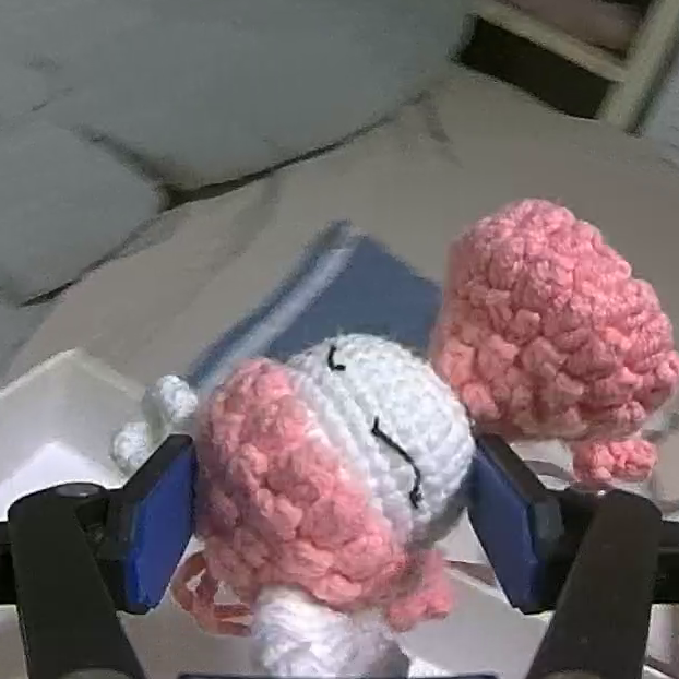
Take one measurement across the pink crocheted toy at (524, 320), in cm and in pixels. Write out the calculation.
Real span ≈ 5.2 cm
Opposite edges: (447, 279), (669, 396)
Span in pixels = √((669 − 447)² + (396 − 279)²) = 251 px
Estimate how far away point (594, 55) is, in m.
1.055
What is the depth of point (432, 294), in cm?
55.7
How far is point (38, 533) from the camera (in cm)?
9.0
